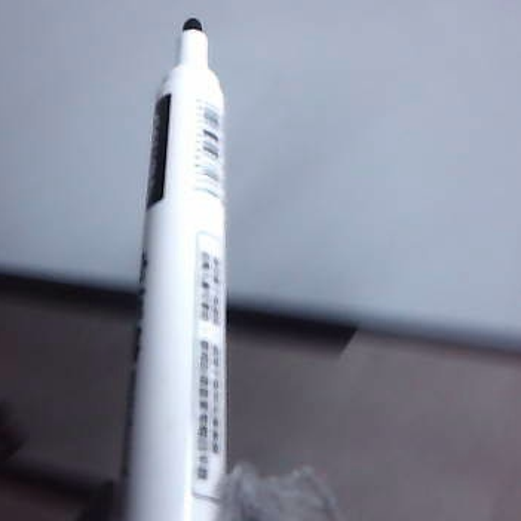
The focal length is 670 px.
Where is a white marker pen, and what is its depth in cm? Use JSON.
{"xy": [174, 462], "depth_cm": 8.5}
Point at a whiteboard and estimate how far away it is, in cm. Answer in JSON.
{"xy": [460, 66], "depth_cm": 38.7}
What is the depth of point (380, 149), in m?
0.437
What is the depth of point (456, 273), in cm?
46.5
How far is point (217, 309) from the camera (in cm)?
10.0
